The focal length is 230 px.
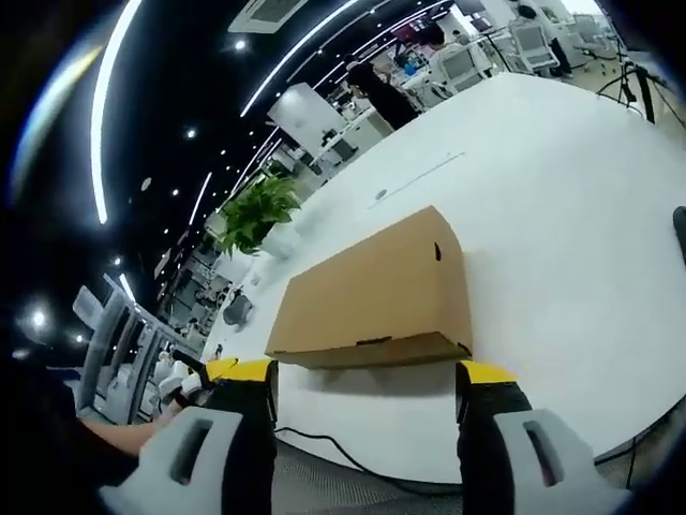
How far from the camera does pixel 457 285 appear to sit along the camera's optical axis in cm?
21.5

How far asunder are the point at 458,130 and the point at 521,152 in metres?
0.280

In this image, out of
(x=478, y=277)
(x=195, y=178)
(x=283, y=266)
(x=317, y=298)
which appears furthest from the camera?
(x=195, y=178)

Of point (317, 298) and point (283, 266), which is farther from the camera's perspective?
point (283, 266)

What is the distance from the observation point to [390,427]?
8.08 inches

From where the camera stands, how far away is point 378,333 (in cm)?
18.9

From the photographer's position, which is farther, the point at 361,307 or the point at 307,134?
the point at 307,134

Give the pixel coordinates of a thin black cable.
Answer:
[336,445]

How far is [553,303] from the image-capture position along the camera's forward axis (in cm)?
16.0

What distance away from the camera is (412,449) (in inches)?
6.74

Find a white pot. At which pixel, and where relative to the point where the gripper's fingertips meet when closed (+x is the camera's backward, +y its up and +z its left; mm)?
(281, 241), offset (-683, 133, 309)

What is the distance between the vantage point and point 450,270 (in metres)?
0.211

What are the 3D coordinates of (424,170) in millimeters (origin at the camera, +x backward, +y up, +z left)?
(-506, 227, -157)

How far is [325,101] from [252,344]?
583.6cm

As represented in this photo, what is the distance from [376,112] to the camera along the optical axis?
8.868 feet

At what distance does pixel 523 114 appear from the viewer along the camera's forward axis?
1.129 feet

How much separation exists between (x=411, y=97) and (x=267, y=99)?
3.500m

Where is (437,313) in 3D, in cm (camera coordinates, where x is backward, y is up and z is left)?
(-16.2, -3.9, -5.9)

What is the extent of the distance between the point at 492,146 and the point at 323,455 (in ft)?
2.051
